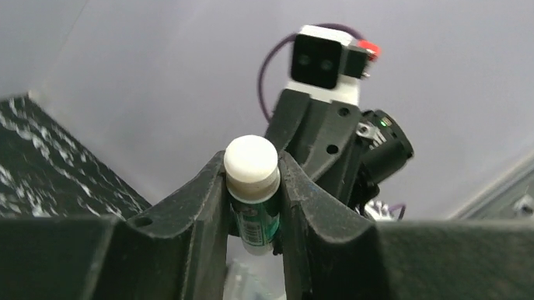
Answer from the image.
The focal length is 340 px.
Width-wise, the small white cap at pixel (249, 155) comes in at 1.7cm.
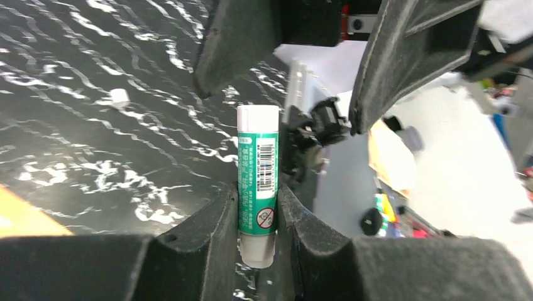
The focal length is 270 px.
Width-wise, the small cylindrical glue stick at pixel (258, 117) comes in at 1.8cm.
